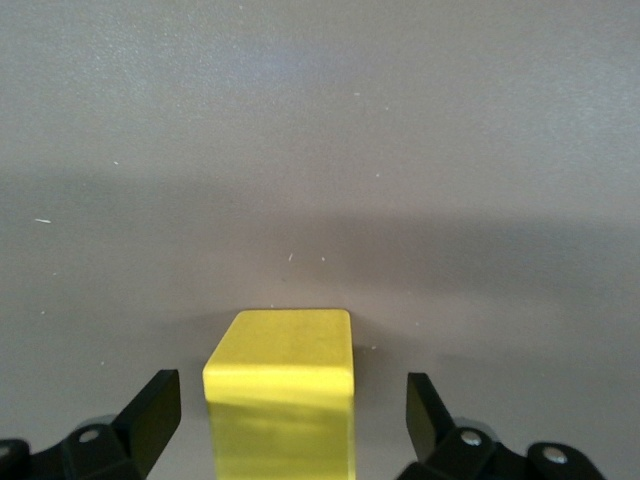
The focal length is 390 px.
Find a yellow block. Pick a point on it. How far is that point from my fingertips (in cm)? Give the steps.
Where the fingertips would meet: at (296, 382), depth ~ 16.4 cm
Yellow block: at (278, 372), depth ~ 12.7 cm
Forward = object depth - fingertip depth = 12.7 - 16.4 = -3.7 cm
Right of the fingertips ~ -0.4 cm
Down from the fingertips ~ -1.7 cm
Distance = sqrt(forward**2 + right**2 + down**2) = sqrt((-3.7)**2 + (-0.4)**2 + (-1.7)**2) = 4.1 cm
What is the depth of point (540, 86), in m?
0.145
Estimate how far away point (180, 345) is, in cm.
17.7
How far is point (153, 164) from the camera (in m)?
0.159
